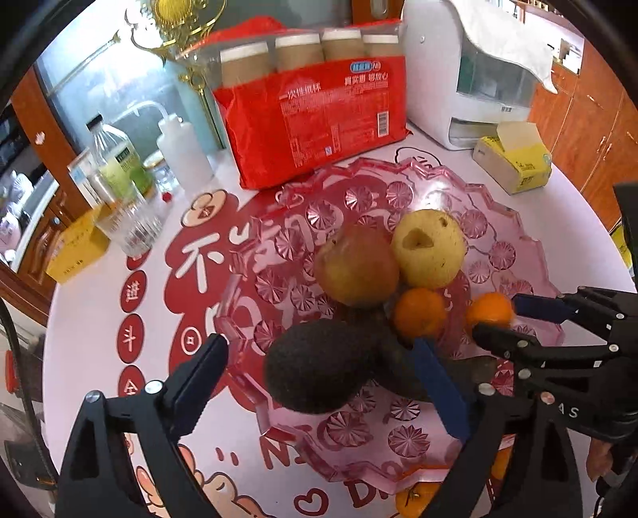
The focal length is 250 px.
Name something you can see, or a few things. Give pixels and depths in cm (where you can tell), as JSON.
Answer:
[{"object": "dark avocado", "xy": [319, 366], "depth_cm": 11.7}, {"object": "yellow pear", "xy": [429, 248], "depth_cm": 17.8}, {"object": "glass", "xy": [132, 222]}, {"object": "reddish apple", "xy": [354, 267], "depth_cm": 17.0}, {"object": "mandarin", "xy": [419, 313], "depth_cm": 17.0}, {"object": "white appliance", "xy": [458, 71]}]

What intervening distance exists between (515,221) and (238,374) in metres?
0.263

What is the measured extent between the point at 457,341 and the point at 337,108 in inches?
11.66

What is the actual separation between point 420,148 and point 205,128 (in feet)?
1.326

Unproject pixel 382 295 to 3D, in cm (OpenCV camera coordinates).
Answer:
(5.0, 1.9, 18.1)

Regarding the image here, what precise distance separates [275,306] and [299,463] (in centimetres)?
13.6

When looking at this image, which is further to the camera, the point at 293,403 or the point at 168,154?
the point at 168,154

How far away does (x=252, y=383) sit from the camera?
0.132 metres

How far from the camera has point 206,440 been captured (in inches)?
6.54

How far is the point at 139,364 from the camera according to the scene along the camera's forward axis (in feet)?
0.678

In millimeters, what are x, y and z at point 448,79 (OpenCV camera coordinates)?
(185, -268, 229)

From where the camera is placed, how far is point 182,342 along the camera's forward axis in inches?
8.60

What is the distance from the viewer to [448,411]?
6.9 cm

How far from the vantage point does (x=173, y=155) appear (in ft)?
0.940

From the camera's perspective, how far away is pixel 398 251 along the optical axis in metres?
0.194

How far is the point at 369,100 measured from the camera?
0.270 m

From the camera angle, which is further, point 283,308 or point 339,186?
point 339,186
